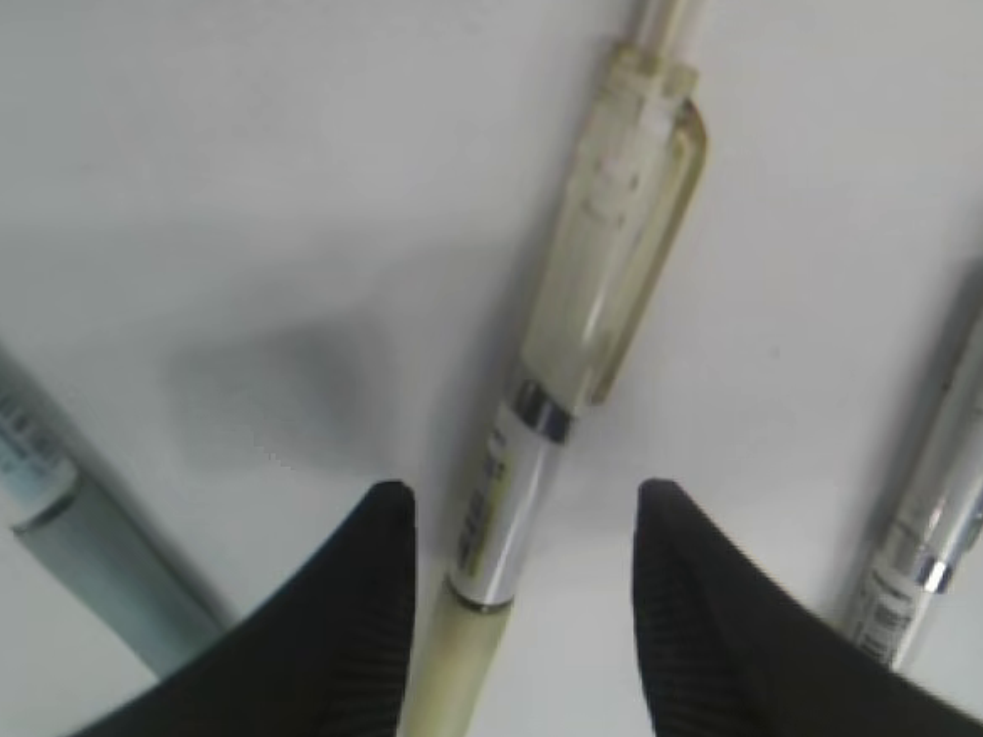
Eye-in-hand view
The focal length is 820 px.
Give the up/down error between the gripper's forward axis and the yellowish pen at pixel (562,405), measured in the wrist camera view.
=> 1 inch up.
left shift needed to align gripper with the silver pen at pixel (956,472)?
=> No.
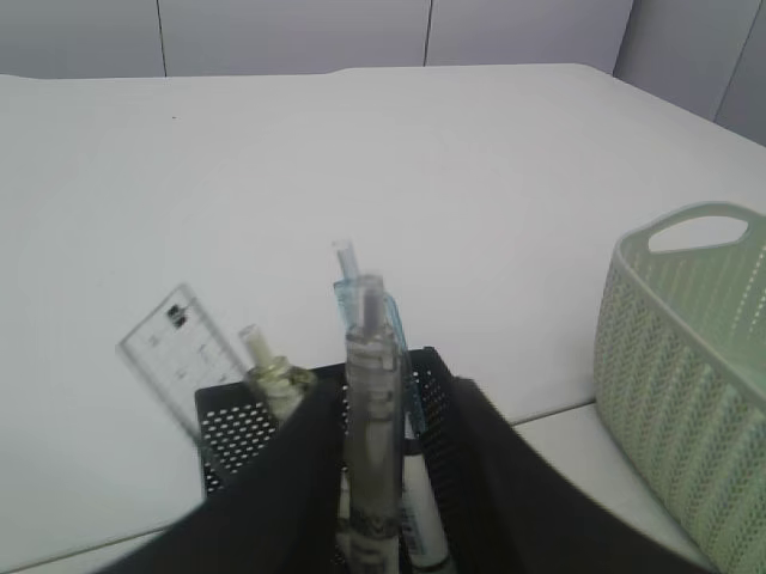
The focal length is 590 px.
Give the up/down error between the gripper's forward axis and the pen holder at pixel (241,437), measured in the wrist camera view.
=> 1 inch down.
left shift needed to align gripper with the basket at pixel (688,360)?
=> No.
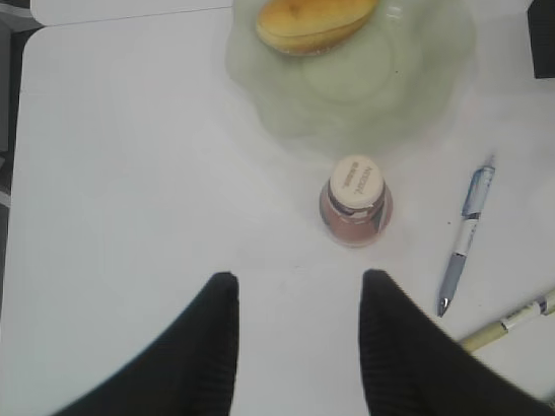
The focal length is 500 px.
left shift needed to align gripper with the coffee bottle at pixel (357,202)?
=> No.
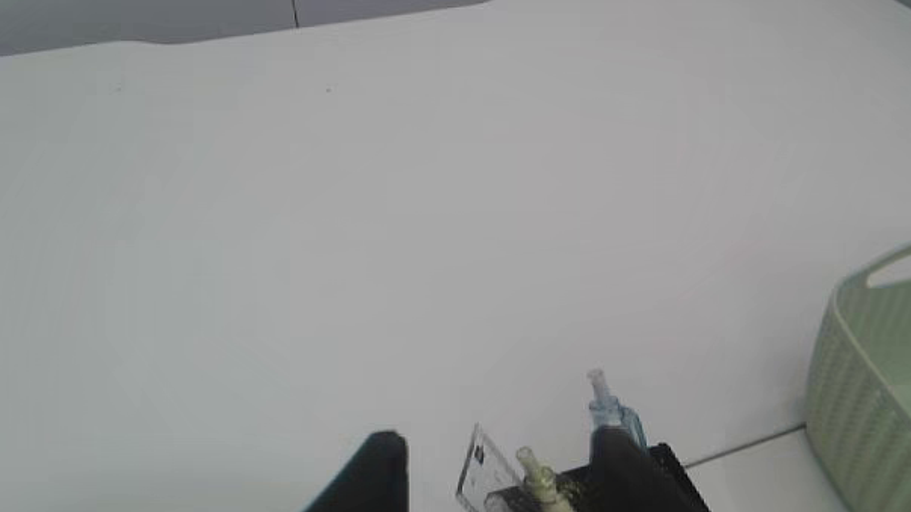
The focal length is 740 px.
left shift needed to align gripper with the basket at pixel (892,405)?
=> No.
